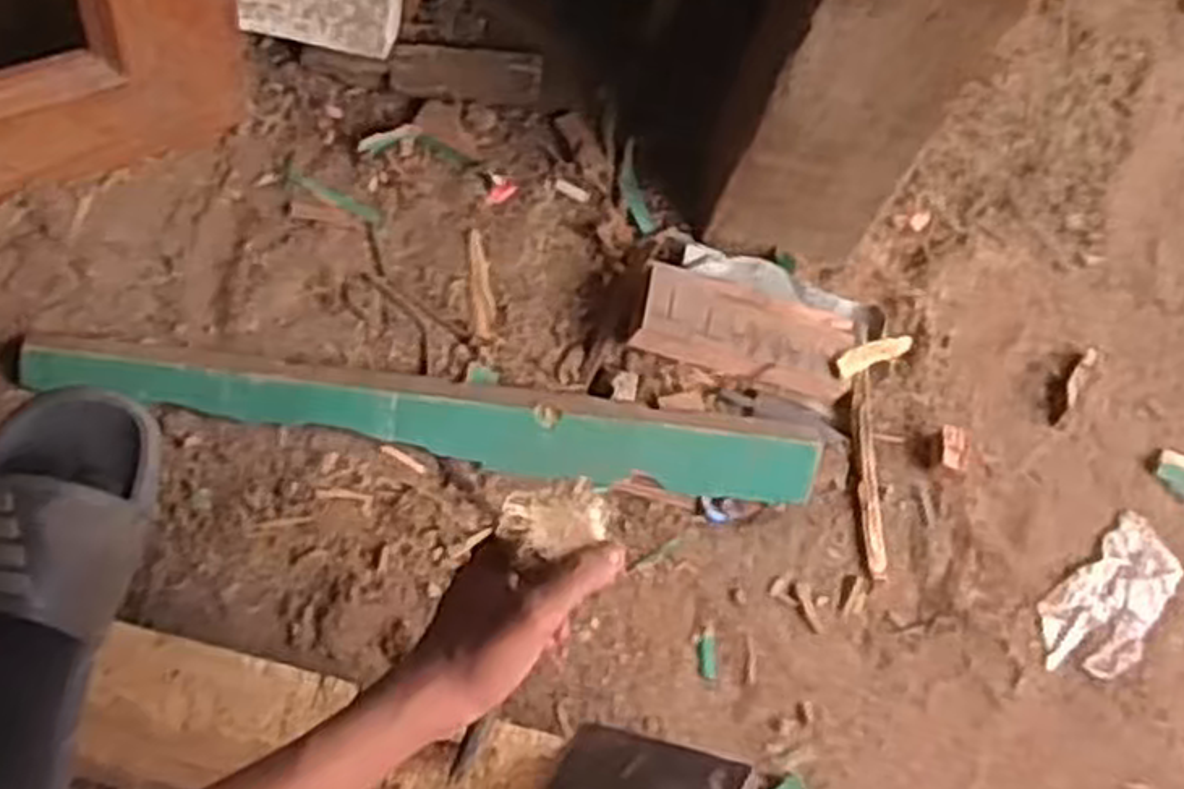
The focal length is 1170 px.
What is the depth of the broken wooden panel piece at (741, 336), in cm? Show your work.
Endpoints: (634, 321), (842, 383)
Actual size ≈ 15.8 cm
Size in the image = √((842 − 634)² + (383 − 321)²) = 217 px
Distance = focal length × actual size ÷ size in the image = 1170 × 15.8 ÷ 217 = 85.2 cm
